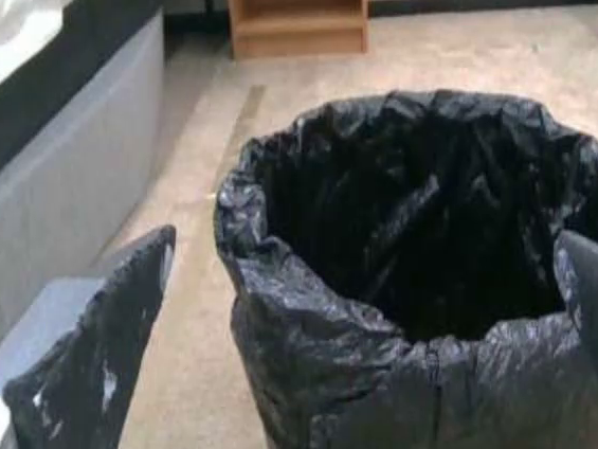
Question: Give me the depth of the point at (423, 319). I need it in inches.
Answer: 18.4 in.

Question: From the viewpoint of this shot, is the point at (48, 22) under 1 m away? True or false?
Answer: True.

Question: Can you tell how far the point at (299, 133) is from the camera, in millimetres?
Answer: 398 mm.

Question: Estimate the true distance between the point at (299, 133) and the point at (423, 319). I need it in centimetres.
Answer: 17.8 cm.

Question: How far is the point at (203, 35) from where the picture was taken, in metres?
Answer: 1.754 m.

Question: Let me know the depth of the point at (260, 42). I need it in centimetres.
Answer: 151.4 cm.

